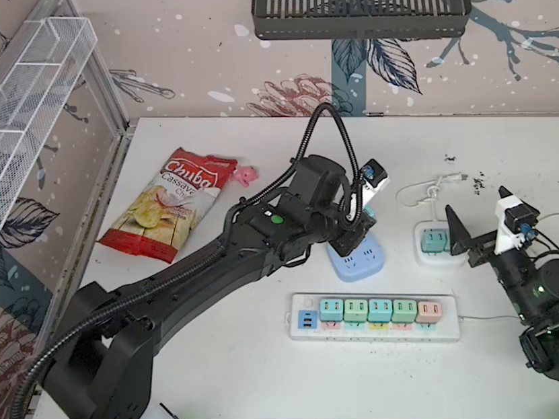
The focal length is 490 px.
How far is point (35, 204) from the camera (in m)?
0.944
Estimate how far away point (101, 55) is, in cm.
111.7
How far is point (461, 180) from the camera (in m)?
1.094
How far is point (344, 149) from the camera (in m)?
0.713
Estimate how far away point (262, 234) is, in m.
0.592
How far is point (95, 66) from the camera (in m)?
1.123
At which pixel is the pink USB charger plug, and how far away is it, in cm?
(428, 313), 83.6 cm
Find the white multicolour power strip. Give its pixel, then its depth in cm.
(366, 318), 85.6 cm
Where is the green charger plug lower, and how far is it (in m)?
(405, 311), 0.839 m
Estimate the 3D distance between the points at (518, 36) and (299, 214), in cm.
74.7
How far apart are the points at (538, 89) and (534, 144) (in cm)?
14.6
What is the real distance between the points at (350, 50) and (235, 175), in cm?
39.2
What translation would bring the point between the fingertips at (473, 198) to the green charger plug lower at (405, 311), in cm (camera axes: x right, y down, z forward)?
-10.8, 19.7, 3.0
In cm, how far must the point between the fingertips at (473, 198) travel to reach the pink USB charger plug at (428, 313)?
21.2
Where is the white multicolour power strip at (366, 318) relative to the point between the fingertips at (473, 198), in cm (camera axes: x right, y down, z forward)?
-17.4, 21.4, 4.6
